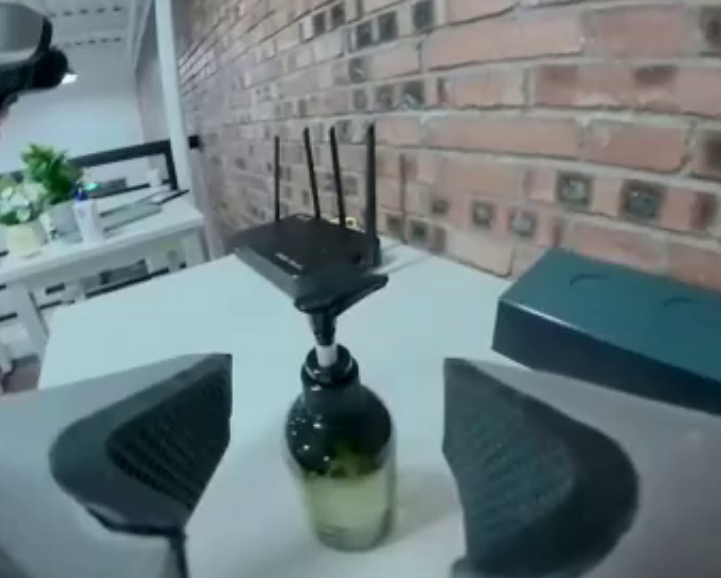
Next: pixel 231,308 or pixel 169,9, which is closer to the camera? Answer in a sentence.
Answer:
Weighing pixel 231,308 against pixel 169,9 for camera distance, the nearer is pixel 231,308.
the depth at pixel 73,99 (centimeters)? Answer in a sentence.
Answer:
In camera coordinates, pixel 73,99 has a depth of 346.4 cm.
In this picture, how far from the camera is pixel 306,193 (centimeters)? Answer in a sentence.
Answer:
The photo places pixel 306,193 at a depth of 81.9 cm.
How far does pixel 171,109 lie from the point of view of this shot (centimeters)? Answer in a sentence.
Answer:
From where the picture was taken, pixel 171,109 is about 125.8 cm away.
